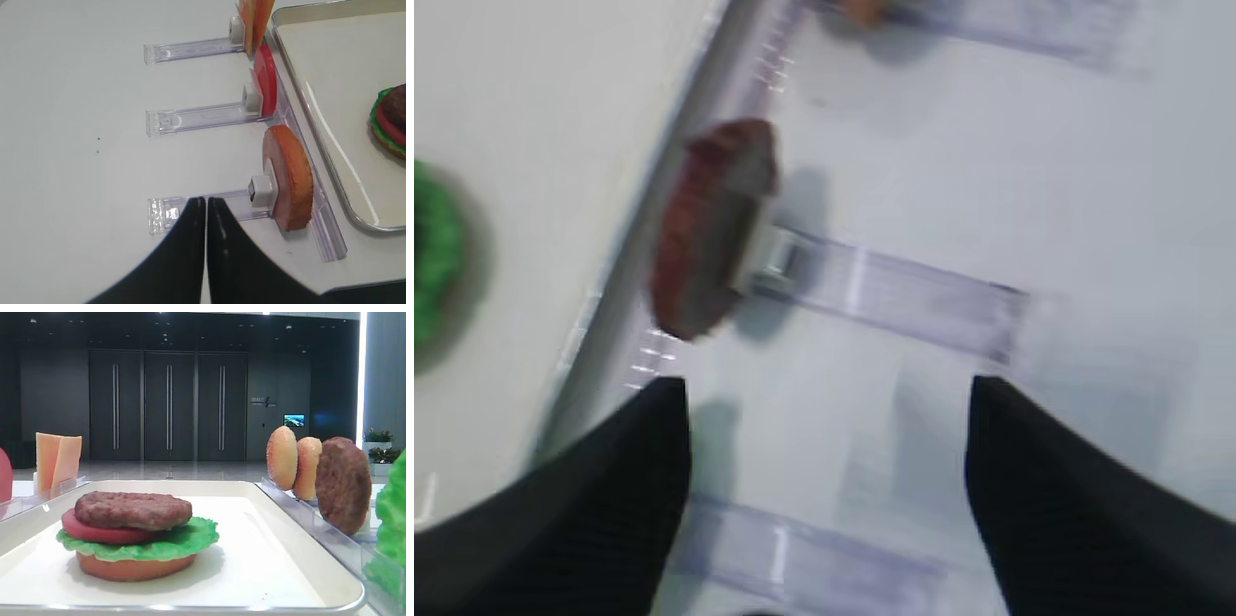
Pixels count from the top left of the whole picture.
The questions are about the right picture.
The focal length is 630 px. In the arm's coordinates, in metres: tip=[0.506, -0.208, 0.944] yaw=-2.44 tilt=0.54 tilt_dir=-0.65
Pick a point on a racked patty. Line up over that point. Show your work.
Racked patty: at (712, 224)
Where the gripper would land: (870, 398)
Error right in the image ≈ -0.048 m
Error up in the image ≈ 0.059 m
Image right, in the arm's axes = (cos(yaw), sin(yaw)) = (cos(-2.44), sin(-2.44)) = (-0.764, -0.645)
Image up, in the arm's axes = (-sin(yaw), cos(yaw)) = (0.645, -0.764)
Move = error right × image right + error up × image up = -0.048 × (-0.764, -0.645) + 0.059 × (0.645, -0.764) = (0.075, -0.014) m
Target = tip + move = (0.506, -0.208) + (0.075, -0.014) = (0.581, -0.222) m
Length of the move = √(0.075² + (-0.014)²) = 0.076 m
Already lined up (within 0.02 m)? 0.076 ≥ 0.02, so no
